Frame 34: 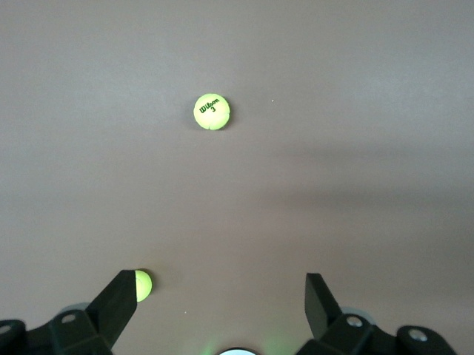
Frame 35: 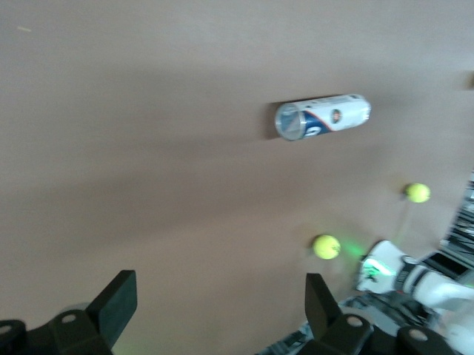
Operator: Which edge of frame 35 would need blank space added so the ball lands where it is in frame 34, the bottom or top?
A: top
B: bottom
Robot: B
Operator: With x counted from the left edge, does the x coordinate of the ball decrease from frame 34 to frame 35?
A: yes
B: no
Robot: B
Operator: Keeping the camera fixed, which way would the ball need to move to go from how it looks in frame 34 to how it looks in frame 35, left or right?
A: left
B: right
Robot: B
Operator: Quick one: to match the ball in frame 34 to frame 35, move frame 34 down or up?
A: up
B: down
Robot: B
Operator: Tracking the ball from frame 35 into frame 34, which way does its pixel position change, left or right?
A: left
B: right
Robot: A
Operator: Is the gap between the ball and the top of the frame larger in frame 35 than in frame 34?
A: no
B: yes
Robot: B
